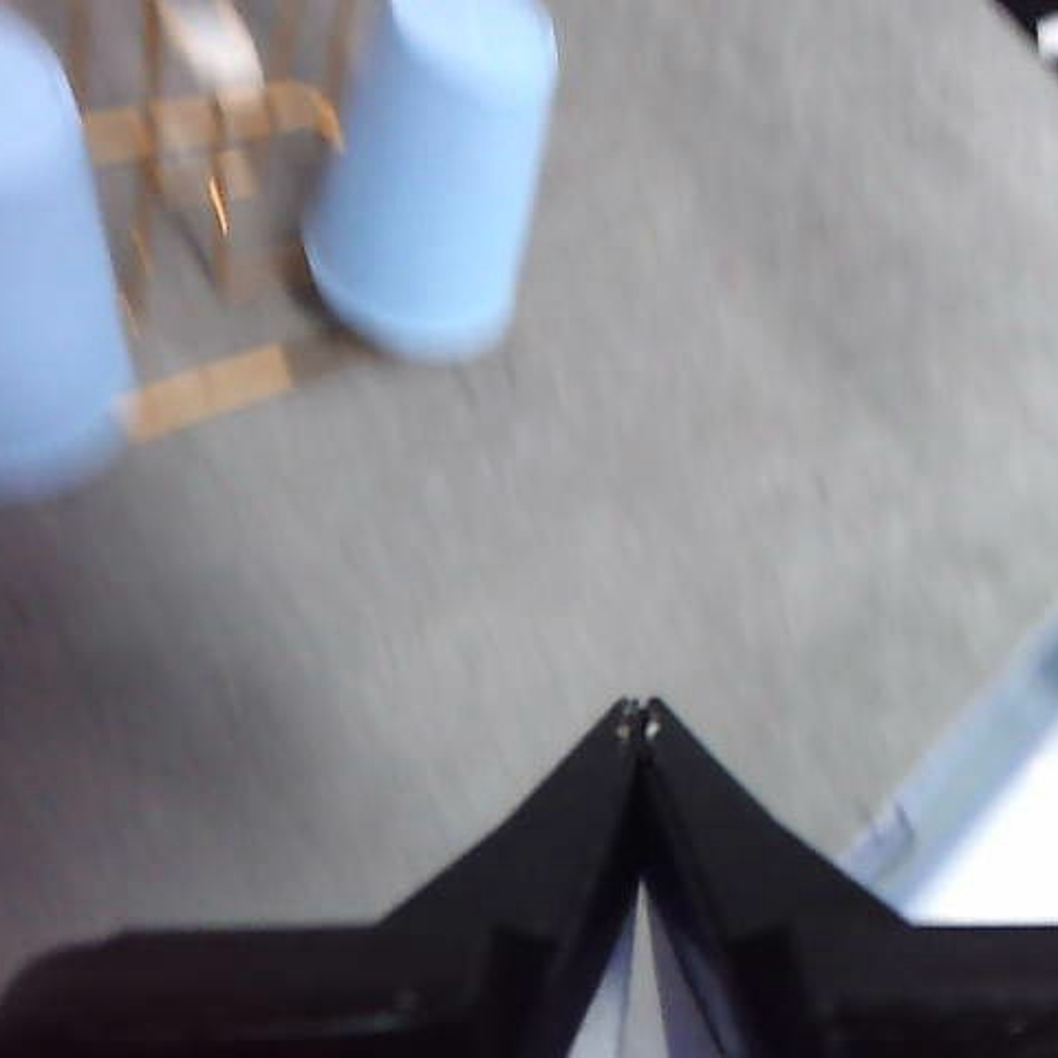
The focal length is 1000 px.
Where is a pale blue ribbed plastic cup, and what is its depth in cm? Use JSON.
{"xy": [424, 208], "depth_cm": 35.2}
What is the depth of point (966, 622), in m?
0.501
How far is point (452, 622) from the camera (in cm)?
39.4
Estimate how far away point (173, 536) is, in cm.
36.8
